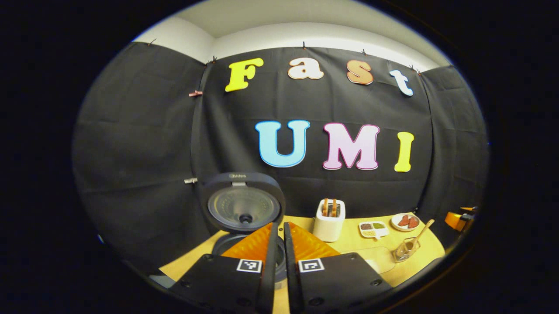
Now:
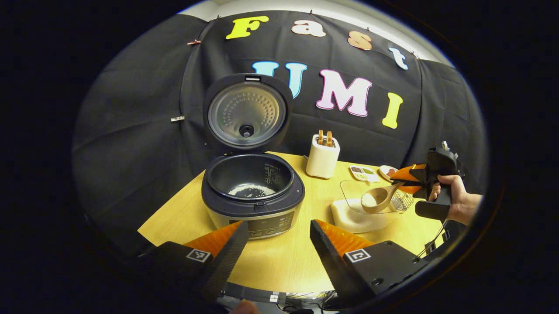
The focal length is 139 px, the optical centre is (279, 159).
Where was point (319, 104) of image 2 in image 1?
[326, 165]
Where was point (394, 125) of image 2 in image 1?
[407, 168]
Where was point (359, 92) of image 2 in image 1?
[367, 143]
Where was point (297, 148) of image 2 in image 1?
[307, 209]
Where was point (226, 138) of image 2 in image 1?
[228, 223]
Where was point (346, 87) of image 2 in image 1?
[353, 140]
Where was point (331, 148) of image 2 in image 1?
[335, 219]
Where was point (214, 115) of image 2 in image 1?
[213, 208]
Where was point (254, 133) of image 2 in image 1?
[254, 220]
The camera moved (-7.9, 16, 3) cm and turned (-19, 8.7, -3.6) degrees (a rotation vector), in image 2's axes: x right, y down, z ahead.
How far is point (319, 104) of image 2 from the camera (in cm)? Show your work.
Same point in image 1: (326, 165)
Lens distortion: too large to triangulate
Depth by eye ≈ 74.0 cm
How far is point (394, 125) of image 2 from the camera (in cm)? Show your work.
Same point in image 1: (407, 168)
Lens distortion: too large to triangulate
Depth by eye ≈ 68.8 cm
